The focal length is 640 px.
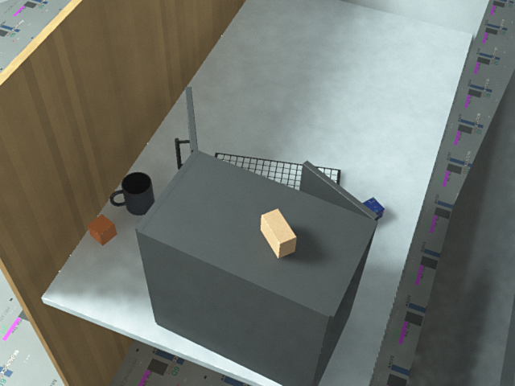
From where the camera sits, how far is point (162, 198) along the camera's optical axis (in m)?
1.245

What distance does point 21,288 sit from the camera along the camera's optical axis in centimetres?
154.3

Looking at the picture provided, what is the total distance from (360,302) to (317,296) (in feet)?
1.507

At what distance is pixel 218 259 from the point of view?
1163mm

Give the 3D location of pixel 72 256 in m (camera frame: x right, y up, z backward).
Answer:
(-0.464, -0.161, -1.608)

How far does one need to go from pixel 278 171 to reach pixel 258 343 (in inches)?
23.42

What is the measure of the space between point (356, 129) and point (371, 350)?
27.60 inches

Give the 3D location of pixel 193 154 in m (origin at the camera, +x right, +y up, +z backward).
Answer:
(-0.132, 0.079, -1.317)

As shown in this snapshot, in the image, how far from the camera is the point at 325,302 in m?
1.115

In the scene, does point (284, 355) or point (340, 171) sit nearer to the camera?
point (284, 355)

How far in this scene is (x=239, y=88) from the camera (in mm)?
2005

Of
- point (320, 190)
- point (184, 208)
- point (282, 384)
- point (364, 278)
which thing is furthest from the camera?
point (364, 278)

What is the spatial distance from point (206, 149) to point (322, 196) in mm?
605

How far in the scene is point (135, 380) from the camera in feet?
7.772

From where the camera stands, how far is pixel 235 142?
73.30 inches

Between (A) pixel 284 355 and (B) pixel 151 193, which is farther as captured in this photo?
(B) pixel 151 193

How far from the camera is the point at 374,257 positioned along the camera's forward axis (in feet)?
5.350
